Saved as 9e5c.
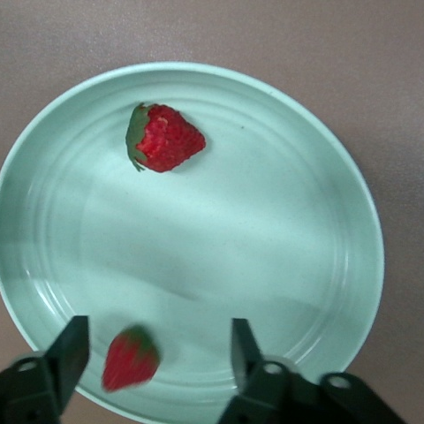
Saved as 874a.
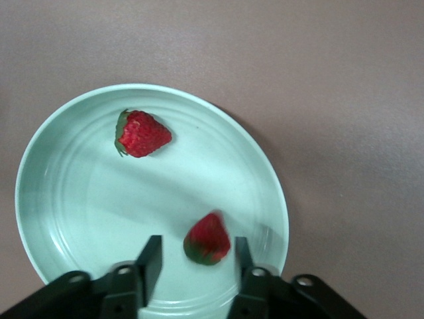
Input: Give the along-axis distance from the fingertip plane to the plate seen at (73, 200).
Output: 4.1 centimetres forward.
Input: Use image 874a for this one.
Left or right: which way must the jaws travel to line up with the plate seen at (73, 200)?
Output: left
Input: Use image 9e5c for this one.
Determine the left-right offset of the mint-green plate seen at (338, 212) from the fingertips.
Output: Approximately 8.4 centimetres to the right.
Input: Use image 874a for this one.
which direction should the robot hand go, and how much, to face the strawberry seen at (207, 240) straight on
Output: Move 0.6 centimetres to the right and 0.7 centimetres up.
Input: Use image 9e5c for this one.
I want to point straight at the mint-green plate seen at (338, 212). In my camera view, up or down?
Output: Go up to aim at the mint-green plate seen at (338, 212).
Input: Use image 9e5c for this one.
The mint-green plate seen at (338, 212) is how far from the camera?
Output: About 16.0 centimetres from the camera.
